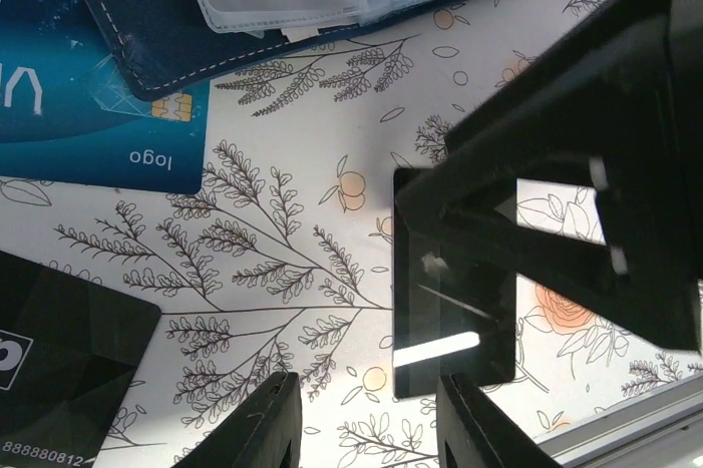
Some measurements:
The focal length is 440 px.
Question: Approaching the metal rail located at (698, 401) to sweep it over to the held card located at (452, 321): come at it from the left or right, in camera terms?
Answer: Right

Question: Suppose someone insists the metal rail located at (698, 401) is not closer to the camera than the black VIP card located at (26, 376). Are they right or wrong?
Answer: Right

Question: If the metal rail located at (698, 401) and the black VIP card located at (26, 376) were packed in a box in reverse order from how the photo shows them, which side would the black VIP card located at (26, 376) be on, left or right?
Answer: Right

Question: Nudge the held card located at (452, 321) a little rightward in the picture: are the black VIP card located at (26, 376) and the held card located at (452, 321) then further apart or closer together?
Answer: Further apart

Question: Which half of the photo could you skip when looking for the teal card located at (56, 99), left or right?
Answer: Right

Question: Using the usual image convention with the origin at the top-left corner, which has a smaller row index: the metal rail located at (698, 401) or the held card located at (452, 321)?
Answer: The held card

